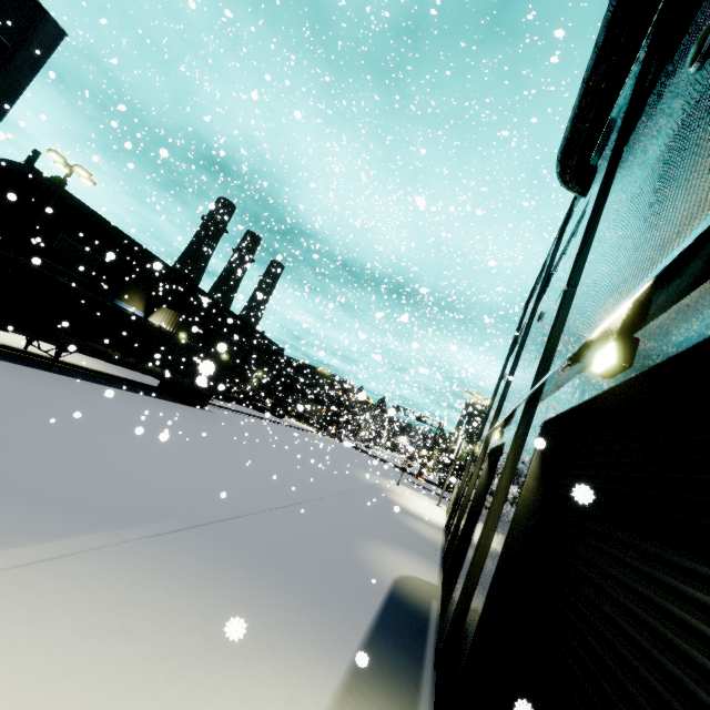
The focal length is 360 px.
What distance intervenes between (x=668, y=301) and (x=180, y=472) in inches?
465

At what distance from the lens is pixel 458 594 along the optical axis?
6.23 metres

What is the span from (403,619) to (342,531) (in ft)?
13.6

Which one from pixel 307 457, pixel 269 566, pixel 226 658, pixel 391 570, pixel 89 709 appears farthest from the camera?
pixel 307 457

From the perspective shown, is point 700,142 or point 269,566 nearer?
point 700,142

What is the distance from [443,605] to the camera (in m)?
9.20

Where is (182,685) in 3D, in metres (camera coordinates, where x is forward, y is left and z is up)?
(3.62, 1.76, -3.36)

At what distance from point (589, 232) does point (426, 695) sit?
8.74m

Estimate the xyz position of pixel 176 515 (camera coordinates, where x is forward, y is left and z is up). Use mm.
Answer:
(7879, 3952, -3558)

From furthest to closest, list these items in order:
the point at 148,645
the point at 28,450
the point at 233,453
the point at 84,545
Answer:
the point at 233,453 → the point at 28,450 → the point at 84,545 → the point at 148,645

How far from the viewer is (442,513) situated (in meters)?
26.3

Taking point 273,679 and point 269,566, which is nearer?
point 273,679

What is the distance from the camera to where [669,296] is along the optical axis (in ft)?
8.45

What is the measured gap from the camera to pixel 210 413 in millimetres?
26016

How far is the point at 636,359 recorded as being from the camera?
2.96 m

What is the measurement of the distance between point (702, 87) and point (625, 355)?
342 centimetres

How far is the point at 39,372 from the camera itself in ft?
50.1

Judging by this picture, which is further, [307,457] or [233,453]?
[307,457]

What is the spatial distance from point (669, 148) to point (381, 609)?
8794 mm

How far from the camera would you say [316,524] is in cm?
1070

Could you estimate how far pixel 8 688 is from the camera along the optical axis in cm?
291

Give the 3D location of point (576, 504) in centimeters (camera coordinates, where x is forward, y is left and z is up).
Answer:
(407, -254, -171)

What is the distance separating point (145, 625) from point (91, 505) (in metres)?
3.63
